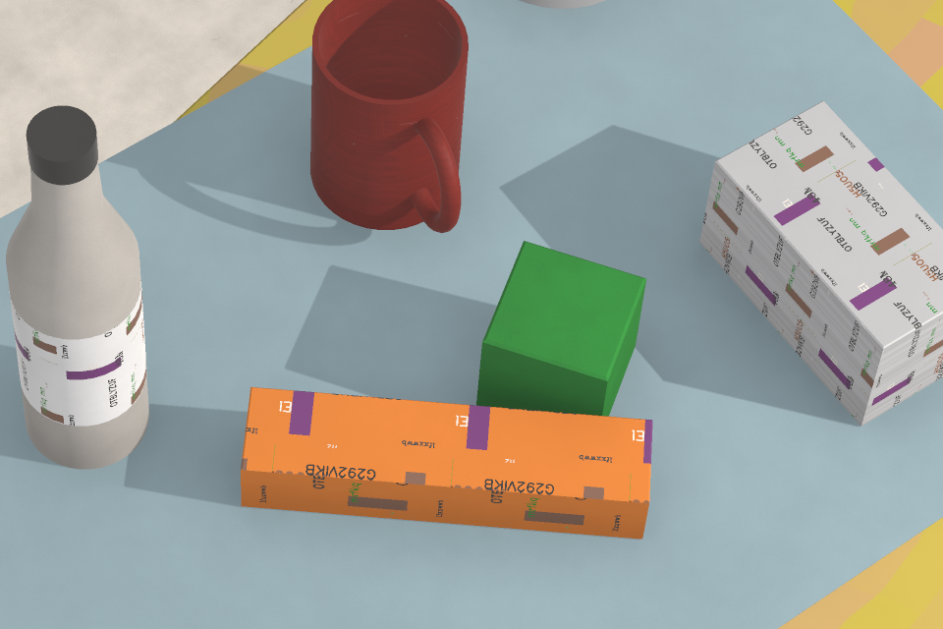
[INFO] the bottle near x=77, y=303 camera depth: 1.46 metres
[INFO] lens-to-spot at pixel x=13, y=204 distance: 2.42 metres
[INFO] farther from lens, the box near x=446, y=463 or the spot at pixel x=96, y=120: The spot at pixel x=96, y=120
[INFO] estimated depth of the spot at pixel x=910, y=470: 1.60 metres
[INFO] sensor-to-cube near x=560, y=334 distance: 1.56 metres
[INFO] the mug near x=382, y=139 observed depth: 1.60 metres
